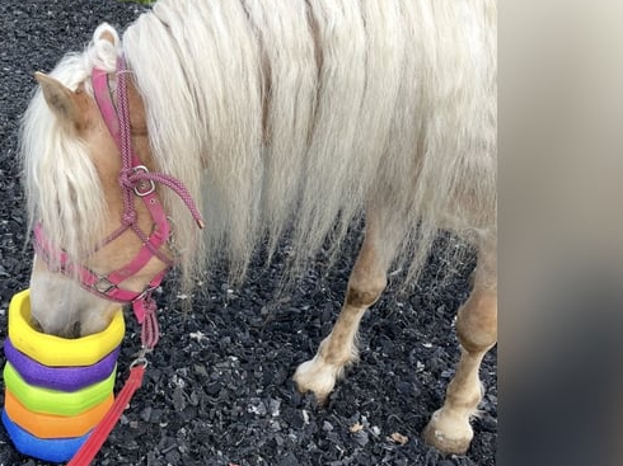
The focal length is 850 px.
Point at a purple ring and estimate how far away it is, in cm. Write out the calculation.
Pixel: (59, 372)
Edge pixels: (10, 363), (109, 375)
Apparent span = sqrt((109 - 10)**2 + (375 - 363)**2) = 100 px
Physical span ~ 21.2 cm
Distance = focal length * physical span / apparent span = 850 * 21.2 / 100 = 180.2 cm
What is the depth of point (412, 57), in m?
1.535
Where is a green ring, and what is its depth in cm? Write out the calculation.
Pixel: (57, 396)
Edge pixels: (4, 384), (111, 394)
Apparent span = sqrt((111 - 4)**2 + (394 - 384)**2) = 107 px
Physical span ~ 23.2 cm
Distance = focal length * physical span / apparent span = 850 * 23.2 / 107 = 184.3 cm
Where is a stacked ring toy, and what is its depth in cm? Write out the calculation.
Pixel: (55, 384)
Edge pixels: (29, 290), (48, 460)
Apparent span = sqrt((48 - 29)**2 + (460 - 290)**2) = 171 px
Physical span ~ 37.1 cm
Distance = focal length * physical span / apparent span = 850 * 37.1 / 171 = 184.4 cm
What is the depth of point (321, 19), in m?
1.520
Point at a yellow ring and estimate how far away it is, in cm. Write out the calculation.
Pixel: (57, 344)
Edge pixels: (6, 326), (115, 348)
Apparent span = sqrt((115 - 6)**2 + (348 - 326)**2) = 111 px
Physical span ~ 23.1 cm
Distance = focal length * physical span / apparent span = 850 * 23.1 / 111 = 176.9 cm
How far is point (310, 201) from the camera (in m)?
1.684
